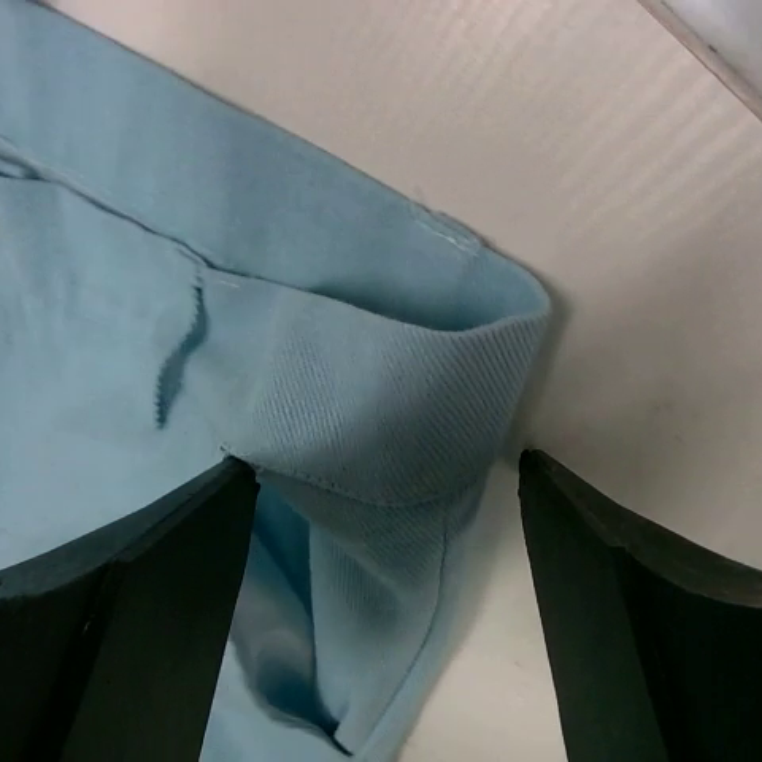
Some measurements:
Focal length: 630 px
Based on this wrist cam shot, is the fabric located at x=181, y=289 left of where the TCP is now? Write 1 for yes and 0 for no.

1

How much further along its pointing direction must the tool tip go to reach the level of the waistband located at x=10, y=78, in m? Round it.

0.08 m

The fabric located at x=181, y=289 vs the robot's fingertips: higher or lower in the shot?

Higher

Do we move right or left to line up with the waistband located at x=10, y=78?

Left

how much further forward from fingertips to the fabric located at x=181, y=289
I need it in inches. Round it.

2 in

